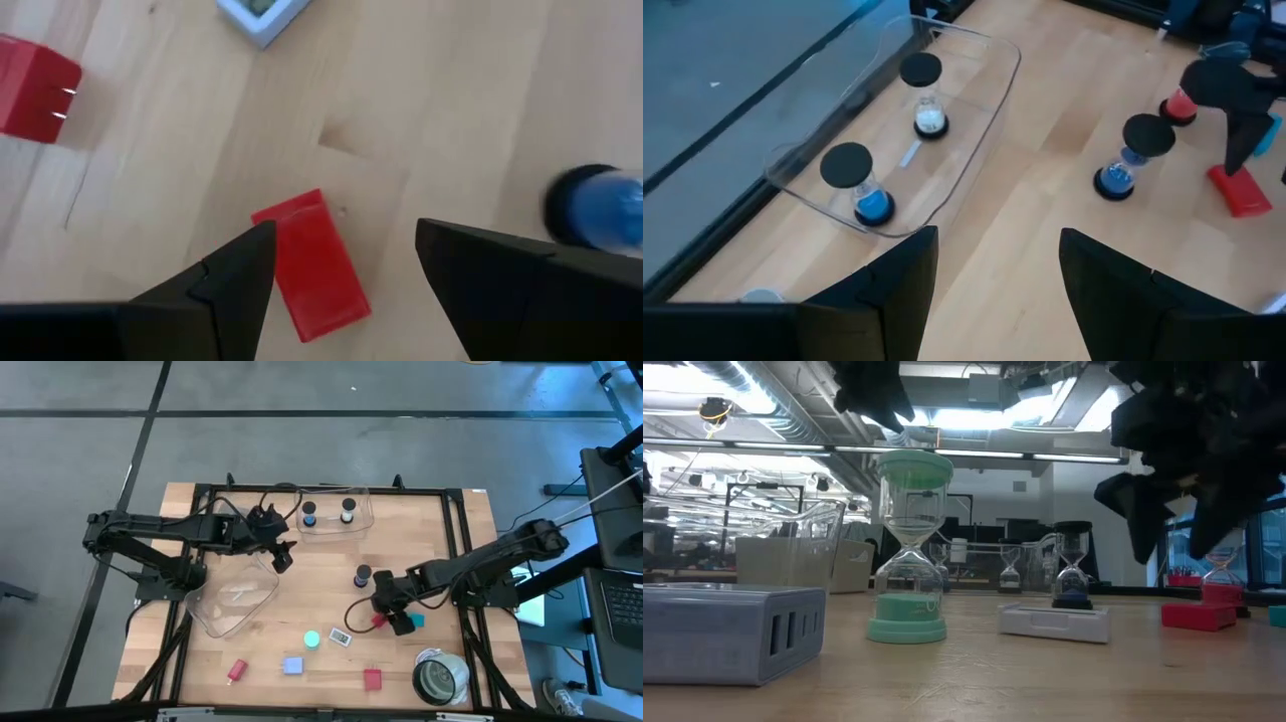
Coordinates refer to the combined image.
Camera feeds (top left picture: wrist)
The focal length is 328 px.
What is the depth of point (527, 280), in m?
0.061
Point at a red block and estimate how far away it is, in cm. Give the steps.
Position in the image: (313, 263)
Opposite edges: (285, 201), (337, 330)
Size in pixels = √((337 - 285)² + (330 - 201)²) = 139 px
Actual size ≈ 6.1 cm
Distance from the camera = focal length · actual size / size in pixels = 328 · 6.1 / 139 = 14.4 cm
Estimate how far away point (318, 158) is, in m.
0.167
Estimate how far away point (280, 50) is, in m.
0.174
